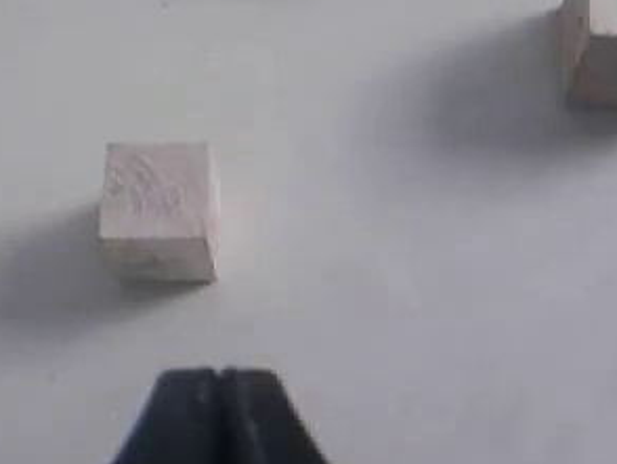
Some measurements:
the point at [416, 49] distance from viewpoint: 43.4 centimetres.
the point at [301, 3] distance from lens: 44.5 centimetres.
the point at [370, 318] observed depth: 38.7 centimetres.
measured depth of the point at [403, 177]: 41.0 centimetres.
